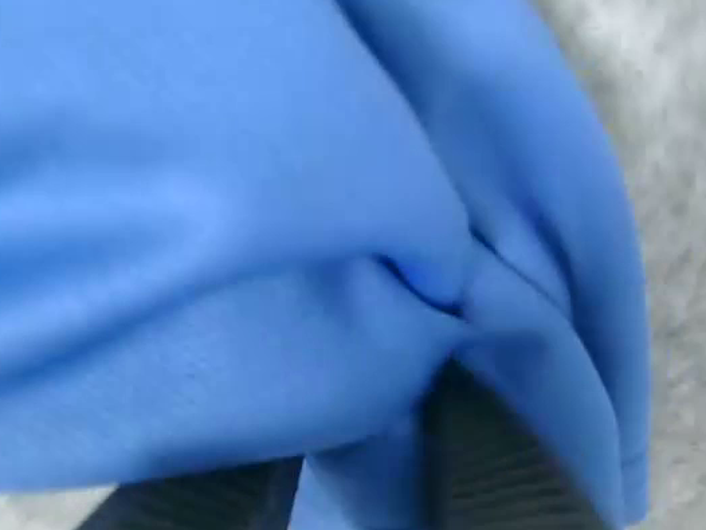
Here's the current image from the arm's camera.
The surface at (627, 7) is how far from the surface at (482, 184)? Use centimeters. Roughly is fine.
approximately 4 cm
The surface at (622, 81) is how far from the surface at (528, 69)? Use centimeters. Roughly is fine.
approximately 2 cm
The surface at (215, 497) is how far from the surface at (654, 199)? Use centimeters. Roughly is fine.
approximately 9 cm
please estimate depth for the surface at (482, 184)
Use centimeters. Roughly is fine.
approximately 11 cm
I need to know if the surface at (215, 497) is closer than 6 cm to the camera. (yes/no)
no
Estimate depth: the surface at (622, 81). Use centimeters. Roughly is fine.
approximately 10 cm
